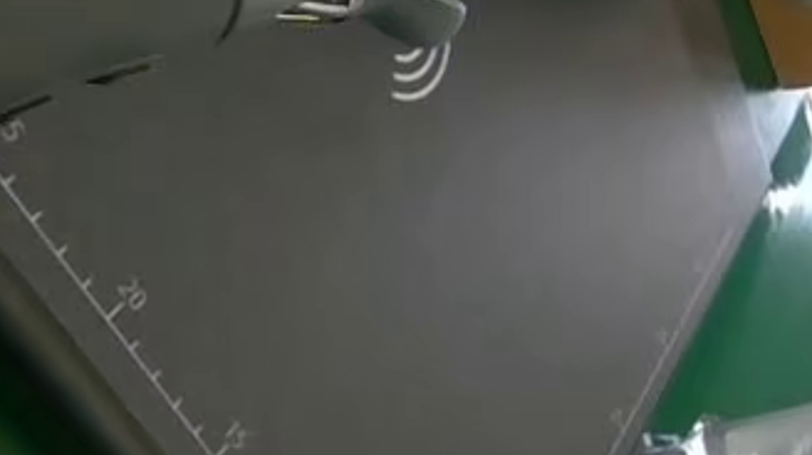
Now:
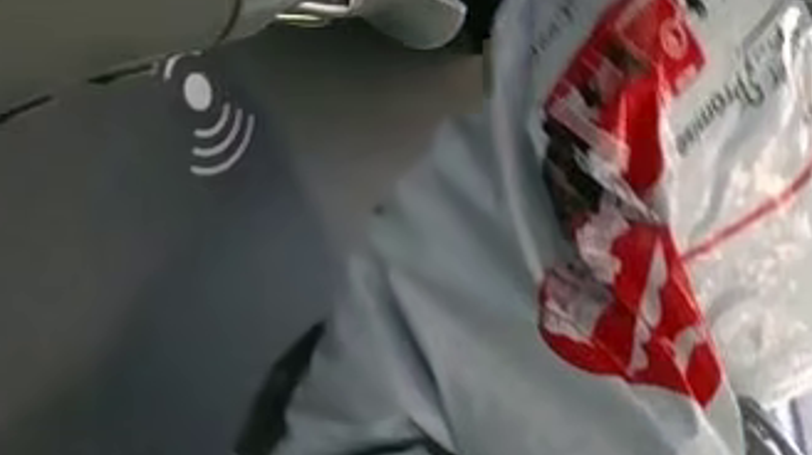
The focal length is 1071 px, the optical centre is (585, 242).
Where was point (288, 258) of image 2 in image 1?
[484, 187]
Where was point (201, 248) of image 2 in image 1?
[403, 174]
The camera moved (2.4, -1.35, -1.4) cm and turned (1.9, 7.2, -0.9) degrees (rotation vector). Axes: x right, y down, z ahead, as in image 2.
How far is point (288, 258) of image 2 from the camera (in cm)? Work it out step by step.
Same point in image 1: (484, 187)
Lens distortion: small
Corrected for the turn = (484, 187) rotated by (-1.9, -7.2, 0.9) degrees = (347, 219)
Parallax in x = 347 − 288 = 59 px
Pixels from centre = 347 − 585 = -238 px
Depth = (focal length × move right − pixels from centre × move ahead) / parallax = (1071 × 2.4 − (-238) × (-1.4)) / 59 = (2570.4 − 333.2) / 59 = 2237.2 / 59 = 37.9 cm
